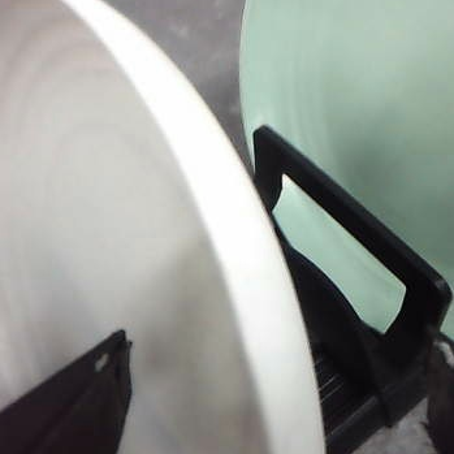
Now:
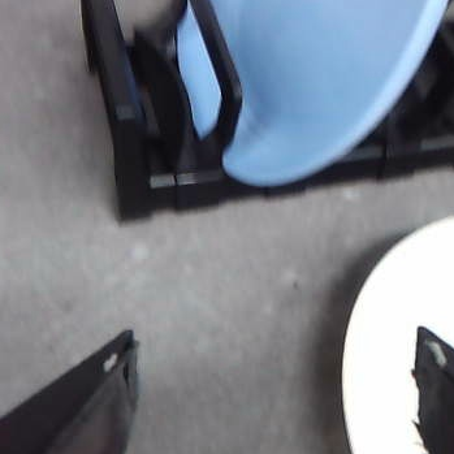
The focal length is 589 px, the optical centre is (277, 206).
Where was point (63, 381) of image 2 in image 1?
on the gripper
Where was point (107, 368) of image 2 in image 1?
on the gripper
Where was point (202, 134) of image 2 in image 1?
out of view
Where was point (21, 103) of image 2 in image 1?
out of view
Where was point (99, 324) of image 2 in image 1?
out of view
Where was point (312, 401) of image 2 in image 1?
out of view
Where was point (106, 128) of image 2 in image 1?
out of view
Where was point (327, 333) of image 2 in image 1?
out of view
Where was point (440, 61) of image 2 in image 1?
out of view
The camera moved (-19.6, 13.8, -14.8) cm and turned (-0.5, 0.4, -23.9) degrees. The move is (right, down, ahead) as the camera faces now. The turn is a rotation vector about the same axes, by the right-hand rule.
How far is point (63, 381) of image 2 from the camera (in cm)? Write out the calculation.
Same point in image 1: it moves with the camera, so can't triangulate
Depth ≈ 10.2 cm
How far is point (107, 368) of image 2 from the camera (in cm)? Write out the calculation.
Same point in image 1: it moves with the camera, so can't triangulate
Depth ≈ 10.6 cm
